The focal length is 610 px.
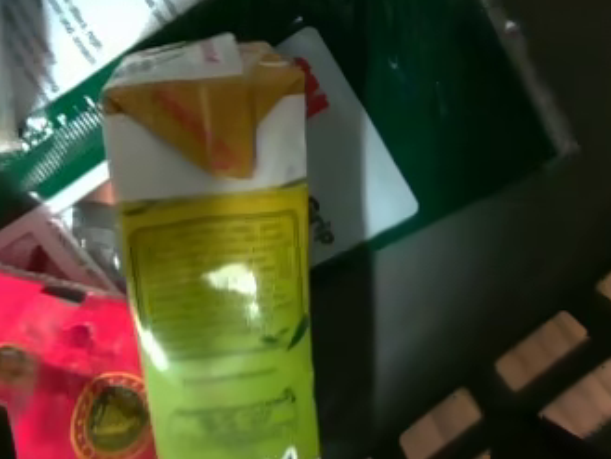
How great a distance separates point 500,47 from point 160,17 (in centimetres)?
8.8

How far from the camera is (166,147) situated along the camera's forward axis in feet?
0.35

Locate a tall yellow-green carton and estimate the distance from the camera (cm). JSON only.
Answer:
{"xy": [218, 318], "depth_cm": 11.9}

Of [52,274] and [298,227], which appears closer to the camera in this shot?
[298,227]

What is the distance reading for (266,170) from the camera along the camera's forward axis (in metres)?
0.11

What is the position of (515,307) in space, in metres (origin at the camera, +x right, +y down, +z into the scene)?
(0.062, 0.023, 0.186)

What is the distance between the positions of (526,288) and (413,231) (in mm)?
39

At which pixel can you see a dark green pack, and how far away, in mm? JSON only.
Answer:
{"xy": [394, 60], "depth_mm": 161}

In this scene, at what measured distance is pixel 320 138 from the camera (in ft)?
0.54

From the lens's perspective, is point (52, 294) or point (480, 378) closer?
point (52, 294)

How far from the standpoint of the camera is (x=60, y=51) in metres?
0.14

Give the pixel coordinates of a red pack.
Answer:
(6, 393)

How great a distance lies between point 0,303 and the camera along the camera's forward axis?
0.15 meters

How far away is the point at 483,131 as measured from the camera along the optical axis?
0.554 feet

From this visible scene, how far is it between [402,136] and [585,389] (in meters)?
0.08

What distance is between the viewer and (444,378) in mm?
191

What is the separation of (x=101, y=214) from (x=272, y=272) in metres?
0.07

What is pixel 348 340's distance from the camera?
0.19 meters

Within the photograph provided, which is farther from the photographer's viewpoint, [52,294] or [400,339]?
[400,339]

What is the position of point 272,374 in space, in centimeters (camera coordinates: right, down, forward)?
(-0.7, 3.0, 12.6)
